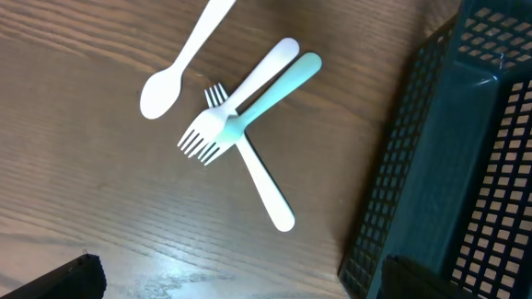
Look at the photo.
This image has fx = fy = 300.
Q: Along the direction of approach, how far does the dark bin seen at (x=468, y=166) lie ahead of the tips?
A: 20.9 cm forward.
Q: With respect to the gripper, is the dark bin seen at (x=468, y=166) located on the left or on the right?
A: It's right for the dark bin seen at (x=468, y=166).
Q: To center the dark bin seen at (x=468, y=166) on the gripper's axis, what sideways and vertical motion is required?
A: It's 24.0 cm right and 6.5 cm down.
